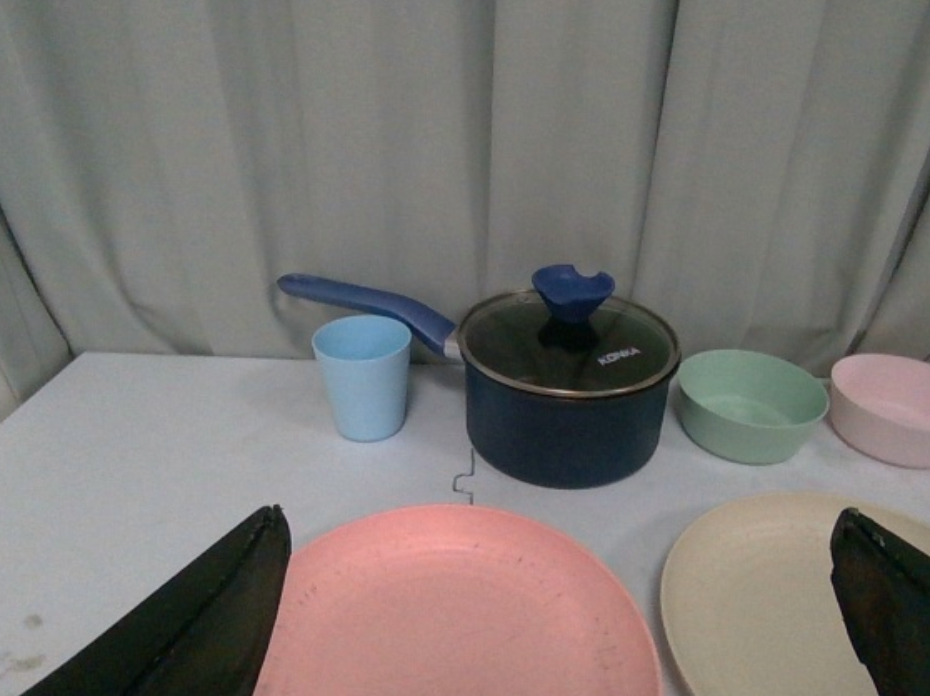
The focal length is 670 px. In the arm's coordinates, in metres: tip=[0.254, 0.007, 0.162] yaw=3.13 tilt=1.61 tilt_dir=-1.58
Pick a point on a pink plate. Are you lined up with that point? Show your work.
Pink plate: pixel (455, 646)
Going straight down, the gripper lands: below the image
Error right in the image ≈ -0.016 m
Error up in the image ≈ 0.183 m
Image right, in the arm's axes = (cos(yaw), sin(yaw)) = (cos(3.13), sin(3.13)) = (-1.000, 0.012)
Image up, in the arm's axes = (-sin(yaw), cos(yaw)) = (-0.012, -1.000)
Move = error right · image right + error up · image up = -0.016 · (-1.000, 0.012) + 0.183 · (-0.012, -1.000) = (0.014, -0.183) m
Goal = tip + move = (0.254, 0.007) + (0.014, -0.183) = (0.268, -0.176) m
Distance to move = √(0.014² + (-0.183)²) = 0.184 m
Lined up (within 0.02 m)? 0.184 ≥ 0.02, so no
